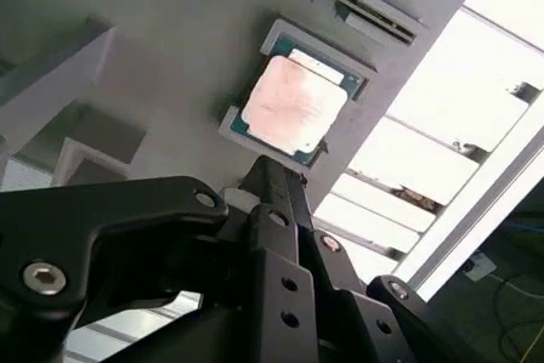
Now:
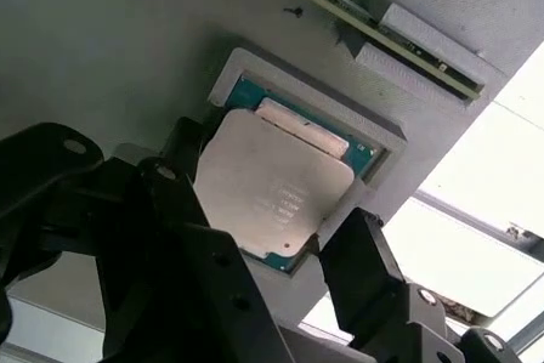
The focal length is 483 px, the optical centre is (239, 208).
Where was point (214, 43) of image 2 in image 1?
[262, 18]
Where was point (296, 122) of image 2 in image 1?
[312, 63]
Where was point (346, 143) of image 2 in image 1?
[342, 76]
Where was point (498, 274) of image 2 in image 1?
[446, 171]
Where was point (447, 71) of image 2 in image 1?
[397, 27]
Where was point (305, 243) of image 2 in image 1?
[318, 143]
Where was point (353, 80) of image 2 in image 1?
[345, 36]
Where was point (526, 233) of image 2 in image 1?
[462, 141]
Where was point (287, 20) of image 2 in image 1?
[305, 3]
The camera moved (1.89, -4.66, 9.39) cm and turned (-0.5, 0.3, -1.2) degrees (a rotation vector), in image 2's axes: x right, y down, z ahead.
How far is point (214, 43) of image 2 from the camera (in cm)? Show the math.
In image 1: (262, 18)
Lens distortion: small
With the camera's turn undone = (262, 18) rotated by (0.5, -0.3, 1.2) degrees = (264, 14)
Shift in x = 264 - 214 = 50 px
Pixels from centre = 264 - 239 = 25 px
Depth = (focal length × move right - pixels from centre × move ahead) / shift = (483 × 1.89 - 25 × 9.39) / 50 = (912.87 - 234.75) / 50 = 678.12 / 50 = 13.6 cm
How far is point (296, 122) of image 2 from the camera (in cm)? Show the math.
In image 1: (312, 63)
Lens distortion: small
With the camera's turn undone = (312, 63) rotated by (0.5, -0.3, 1.2) degrees = (313, 60)
Shift in y = 60 - 122 = -62 px
Pixels from centre = 60 - 208 = -148 px
Depth = (focal length × move down - pixels from centre × move ahead) / shift = (483 × (-4.66) - (-148) × 9.39) / (-62) = (-2250.78 - (-1389.72)) / (-62) = -861.06 / (-62) = 13.9 cm
